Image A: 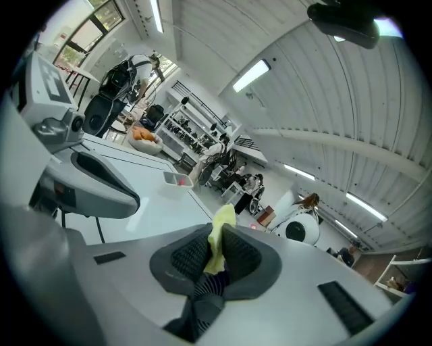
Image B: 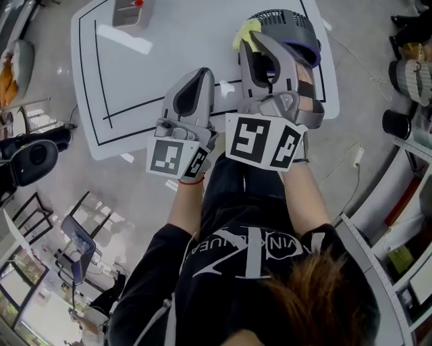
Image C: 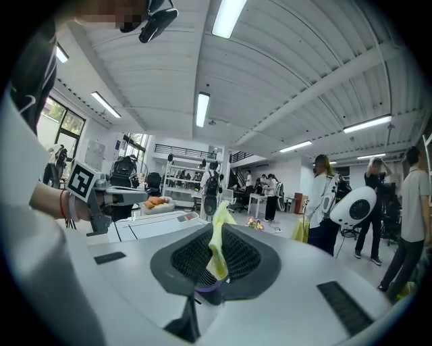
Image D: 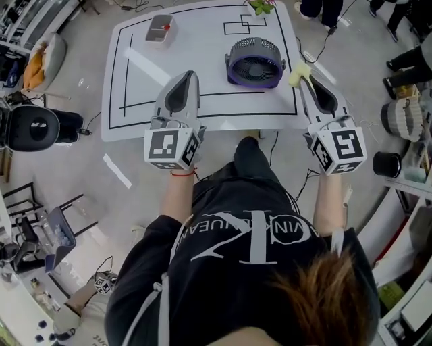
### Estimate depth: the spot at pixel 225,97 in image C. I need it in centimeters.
About 195 centimetres.

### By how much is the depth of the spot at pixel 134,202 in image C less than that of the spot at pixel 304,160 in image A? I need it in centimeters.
256 centimetres.

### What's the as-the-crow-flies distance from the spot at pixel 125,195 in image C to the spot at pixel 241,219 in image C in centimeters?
About 341 centimetres.

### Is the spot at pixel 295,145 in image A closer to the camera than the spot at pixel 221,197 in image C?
Yes.

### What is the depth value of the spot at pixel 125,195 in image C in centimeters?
About 18 centimetres.

